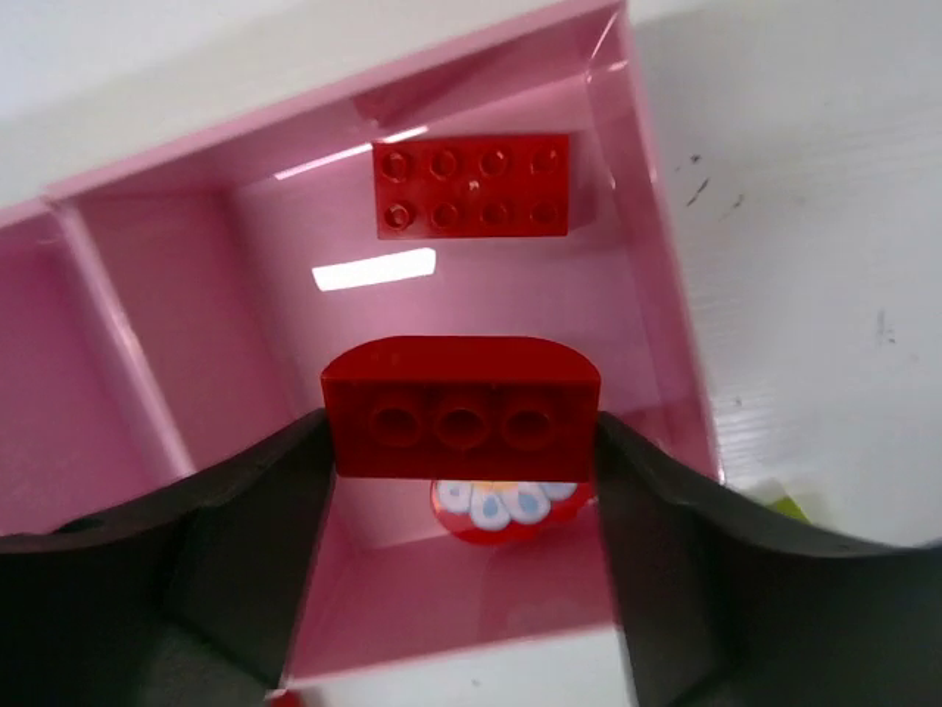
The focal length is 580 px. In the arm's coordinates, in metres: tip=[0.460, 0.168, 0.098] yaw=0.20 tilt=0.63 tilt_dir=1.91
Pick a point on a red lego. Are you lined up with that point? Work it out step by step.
Red lego: pixel (495, 184)
Going straight down, the gripper lands at: (461, 423)
Offset right in the image ≈ 0.003 m
Offset up in the image ≈ 0.061 m
Image right, in the arm's axes = (cos(yaw), sin(yaw)) = (cos(0.20), sin(0.20)) = (0.980, 0.199)
Image up, in the arm's axes = (-sin(yaw), cos(yaw)) = (-0.199, 0.980)
Move = offset right × image right + offset up × image up = 0.003 × (0.980, 0.199) + 0.061 × (-0.199, 0.980) = (-0.009, 0.060) m
Goal = tip + move = (0.460, 0.168) + (-0.009, 0.060) = (0.451, 0.228) m
Length of the move = √((-0.009)² + 0.060²) = 0.061 m
Lined up (within 0.02 m)? 0.061 ≥ 0.02, so no
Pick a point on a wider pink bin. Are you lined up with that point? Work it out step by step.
Wider pink bin: pixel (171, 327)
Going straight down, the gripper lands at: (461, 423)
Offset right in the image ≈ -0.091 m
Offset up in the image ≈ 0.018 m
Image right, in the arm's axes = (cos(yaw), sin(yaw)) = (cos(0.20), sin(0.20)) = (0.980, 0.199)
Image up, in the arm's axes = (-sin(yaw), cos(yaw)) = (-0.199, 0.980)
Move = offset right × image right + offset up × image up = -0.091 × (0.980, 0.199) + 0.018 × (-0.199, 0.980) = (-0.093, 0.000) m
Goal = tip + move = (0.460, 0.168) + (-0.093, 0.000) = (0.367, 0.168) m
Length of the move = √((-0.093)² + 0.000²) = 0.093 m
Lined up (within 0.02 m)? 0.093 ≥ 0.02, so no
